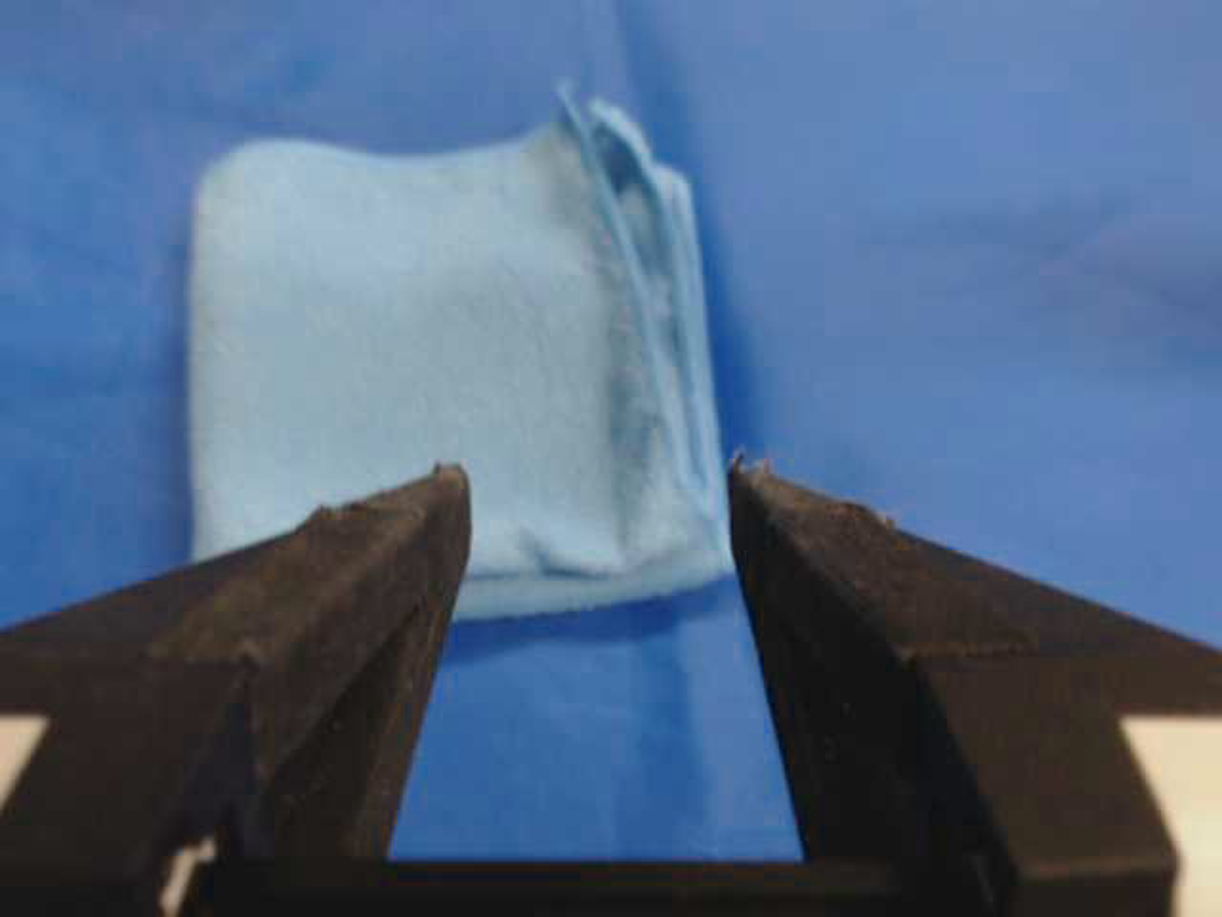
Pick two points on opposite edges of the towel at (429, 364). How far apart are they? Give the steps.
True size ≈ 15.2 cm
Edges: (190, 388), (705, 337)
Size in pixels = sqrt((705 - 190)^2 + (388 - 337)^2) = 518 px
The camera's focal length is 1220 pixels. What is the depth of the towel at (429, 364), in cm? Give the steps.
Depth = focal length * true size / size in pixels = 1220 * 15.2 / 518 = 35.8 cm
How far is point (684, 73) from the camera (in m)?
0.416
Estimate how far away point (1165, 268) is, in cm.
36.9
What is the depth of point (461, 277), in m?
0.373
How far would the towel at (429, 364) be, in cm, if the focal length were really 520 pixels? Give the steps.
Depth = focal length * true size / size in pixels = 520 * 15.2 / 518 = 15.3 cm
